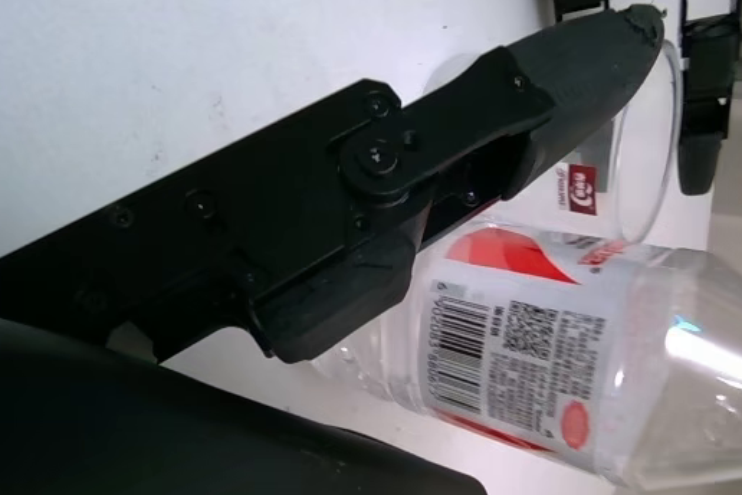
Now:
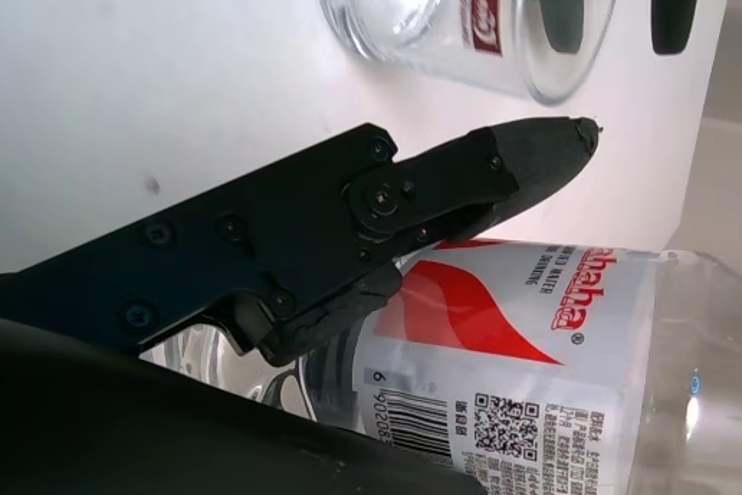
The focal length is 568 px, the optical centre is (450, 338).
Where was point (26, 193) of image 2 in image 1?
[202, 367]
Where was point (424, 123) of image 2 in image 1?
hidden
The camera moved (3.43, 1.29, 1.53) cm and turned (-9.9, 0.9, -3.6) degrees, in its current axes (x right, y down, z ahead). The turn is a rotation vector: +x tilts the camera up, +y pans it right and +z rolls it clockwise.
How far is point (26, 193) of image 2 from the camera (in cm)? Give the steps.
In image 1: (202, 367)
Lens distortion: small
Corrected for the turn = (202, 367) rotated by (9.9, -0.9, 3.6) degrees = (191, 252)
Shift in x = 191 - 26 = 165 px
Pixels from centre = 191 - 450 = -259 px
Depth = (focal length · move right - pixels from centre · move ahead) / shift = (568 · 3.43 - (-259) · 1.53) / 165 = (1948.24 - (-396.27)) / 165 = 2344.51 / 165 = 14.2 cm
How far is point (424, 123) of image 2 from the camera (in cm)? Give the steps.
In image 1: hidden, so can't triangulate
Depth ≈ 26.3 cm
